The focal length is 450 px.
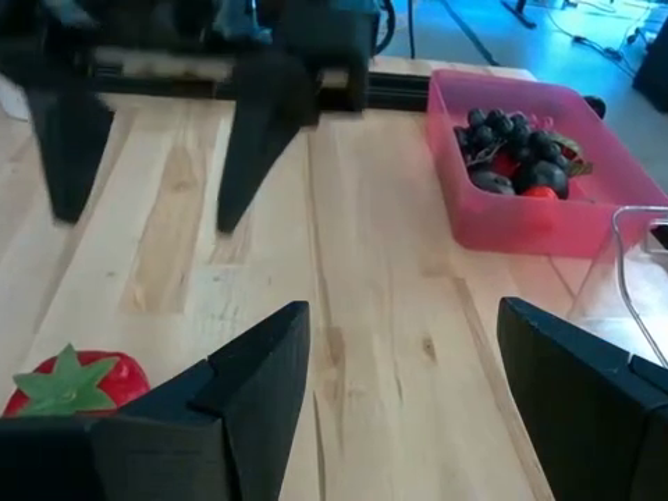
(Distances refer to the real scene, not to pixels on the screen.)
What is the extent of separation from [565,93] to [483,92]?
10.2cm

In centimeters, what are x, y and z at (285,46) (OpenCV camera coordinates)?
(-1.9, -8.4, 18.8)

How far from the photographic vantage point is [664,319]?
1.179ft

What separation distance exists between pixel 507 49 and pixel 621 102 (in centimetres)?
97.3

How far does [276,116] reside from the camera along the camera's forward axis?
20.8 centimetres

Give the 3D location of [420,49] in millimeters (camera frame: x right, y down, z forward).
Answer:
(627, -1444, 3203)

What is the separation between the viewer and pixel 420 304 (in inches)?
13.86

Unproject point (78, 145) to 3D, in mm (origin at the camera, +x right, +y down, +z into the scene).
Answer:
(-117, -48, 218)

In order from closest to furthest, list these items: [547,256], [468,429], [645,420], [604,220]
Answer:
[645,420], [468,429], [604,220], [547,256]

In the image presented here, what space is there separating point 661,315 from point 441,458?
0.246 meters

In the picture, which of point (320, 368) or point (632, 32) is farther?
point (632, 32)

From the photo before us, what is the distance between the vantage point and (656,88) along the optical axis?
2.942 metres

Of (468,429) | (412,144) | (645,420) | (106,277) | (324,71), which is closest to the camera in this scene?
(645,420)

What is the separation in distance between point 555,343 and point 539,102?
56.2 cm

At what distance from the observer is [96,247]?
0.368m

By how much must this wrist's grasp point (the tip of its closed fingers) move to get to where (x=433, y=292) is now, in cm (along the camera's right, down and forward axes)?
(6.1, 1.6, 25.4)

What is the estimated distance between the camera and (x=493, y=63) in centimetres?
316.8

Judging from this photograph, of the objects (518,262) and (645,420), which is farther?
(518,262)

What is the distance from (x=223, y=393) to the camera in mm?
66

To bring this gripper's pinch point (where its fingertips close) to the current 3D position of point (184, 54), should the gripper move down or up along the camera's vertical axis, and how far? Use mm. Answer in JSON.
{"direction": "up", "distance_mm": 108}

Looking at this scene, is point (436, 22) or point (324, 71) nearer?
point (324, 71)

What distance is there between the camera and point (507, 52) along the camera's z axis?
337.9 cm

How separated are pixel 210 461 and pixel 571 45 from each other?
4.582 metres

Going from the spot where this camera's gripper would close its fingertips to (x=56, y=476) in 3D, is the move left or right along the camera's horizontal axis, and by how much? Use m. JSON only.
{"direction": "left", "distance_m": 0.042}

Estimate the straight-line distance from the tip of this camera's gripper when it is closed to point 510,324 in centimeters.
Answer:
2.2

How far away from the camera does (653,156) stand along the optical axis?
2398 mm

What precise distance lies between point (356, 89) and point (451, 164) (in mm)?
228
